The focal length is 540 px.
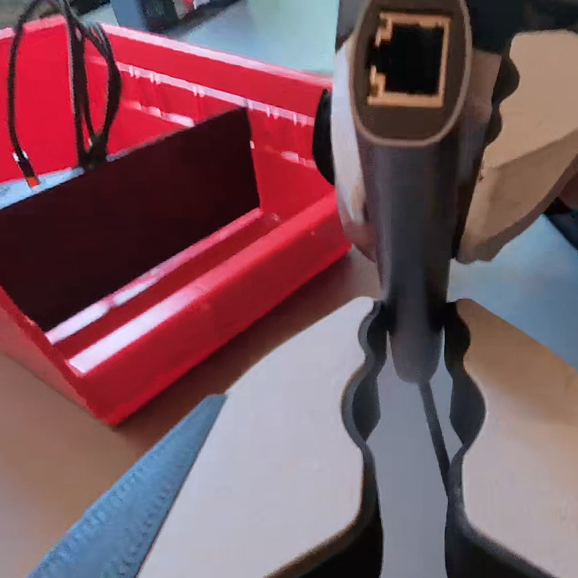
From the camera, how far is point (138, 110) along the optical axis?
472mm

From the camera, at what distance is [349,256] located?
370 millimetres

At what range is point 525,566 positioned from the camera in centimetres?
5.8

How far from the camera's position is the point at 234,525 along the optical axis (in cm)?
7.2

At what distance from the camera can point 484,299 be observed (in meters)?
0.315

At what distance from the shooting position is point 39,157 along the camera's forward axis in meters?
0.496

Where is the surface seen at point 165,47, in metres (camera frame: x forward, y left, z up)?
(0.418, 0.073, 0.162)

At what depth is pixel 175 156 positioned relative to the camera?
36.2cm

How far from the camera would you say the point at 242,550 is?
0.069 metres

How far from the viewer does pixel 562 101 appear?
134mm
